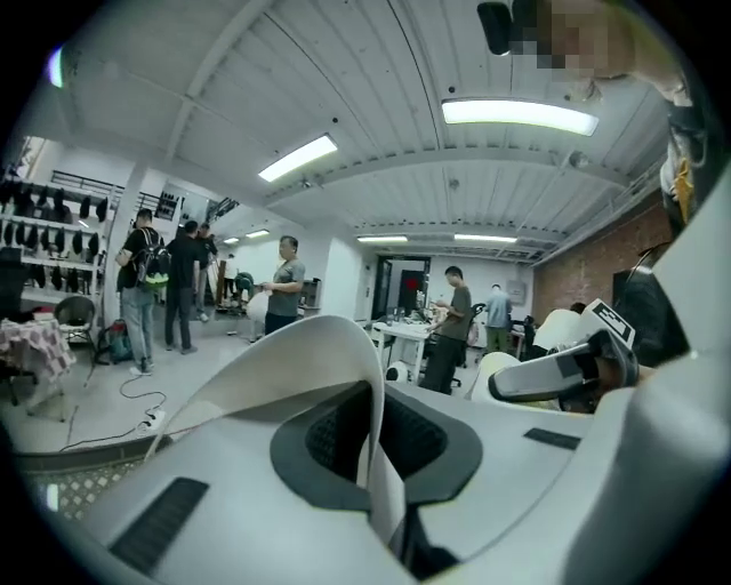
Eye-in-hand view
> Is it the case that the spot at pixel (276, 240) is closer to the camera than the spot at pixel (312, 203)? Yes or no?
no
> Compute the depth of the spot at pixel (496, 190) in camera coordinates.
The distance between the lens and the spot at pixel (496, 190) is 201 cm.
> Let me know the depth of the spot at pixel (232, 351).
The camera sees the spot at pixel (232, 351) at a depth of 219 cm.
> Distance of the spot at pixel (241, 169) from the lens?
The spot at pixel (241, 169) sits 209 cm from the camera.
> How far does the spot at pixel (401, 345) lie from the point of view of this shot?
From the viewpoint of this photo, the spot at pixel (401, 345) is 326 cm away.
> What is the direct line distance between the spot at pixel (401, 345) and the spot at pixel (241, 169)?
The direct distance between the spot at pixel (401, 345) and the spot at pixel (241, 169) works out to 427 cm.
